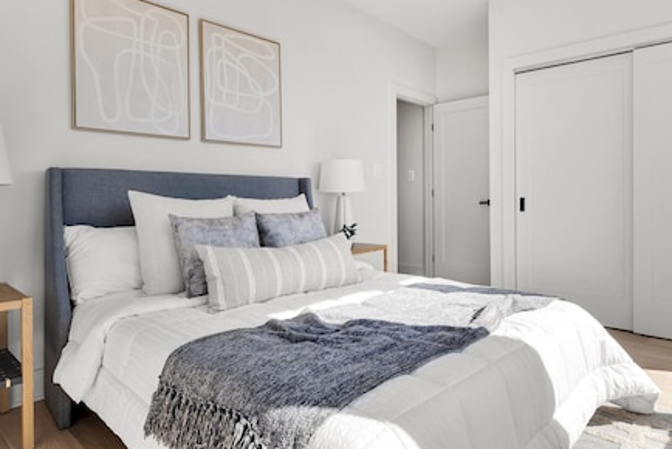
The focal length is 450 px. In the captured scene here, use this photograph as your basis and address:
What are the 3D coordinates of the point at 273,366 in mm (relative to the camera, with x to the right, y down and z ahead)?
(-168, 384, 1271)

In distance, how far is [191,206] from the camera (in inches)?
94.3

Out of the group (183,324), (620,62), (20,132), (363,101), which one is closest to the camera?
(183,324)

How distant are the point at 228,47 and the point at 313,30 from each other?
87 cm

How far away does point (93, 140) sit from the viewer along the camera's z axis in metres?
2.49

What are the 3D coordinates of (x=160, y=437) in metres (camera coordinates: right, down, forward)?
(-0.51, 0.63, 1.41)

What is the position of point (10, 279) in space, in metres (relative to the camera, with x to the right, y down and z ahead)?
(-1.55, 0.26, 2.28)

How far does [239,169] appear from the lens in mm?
3145

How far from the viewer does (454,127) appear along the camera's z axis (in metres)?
4.87

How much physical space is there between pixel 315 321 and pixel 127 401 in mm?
692

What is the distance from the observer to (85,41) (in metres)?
2.40

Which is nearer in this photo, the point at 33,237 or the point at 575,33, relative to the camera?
the point at 33,237

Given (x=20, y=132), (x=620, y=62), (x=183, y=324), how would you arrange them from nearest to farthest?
(x=183, y=324), (x=20, y=132), (x=620, y=62)

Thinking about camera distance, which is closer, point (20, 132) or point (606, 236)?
point (20, 132)

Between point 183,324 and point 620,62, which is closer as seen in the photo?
point 183,324

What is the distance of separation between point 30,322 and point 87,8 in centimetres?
160

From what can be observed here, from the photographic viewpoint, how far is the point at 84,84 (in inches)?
94.9

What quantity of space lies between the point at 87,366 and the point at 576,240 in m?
3.34

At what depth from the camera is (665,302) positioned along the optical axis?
309 centimetres

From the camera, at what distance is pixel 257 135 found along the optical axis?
3.21 metres

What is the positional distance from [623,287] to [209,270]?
3.02 meters

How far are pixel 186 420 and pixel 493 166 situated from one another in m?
3.29

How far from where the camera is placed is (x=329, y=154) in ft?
12.4
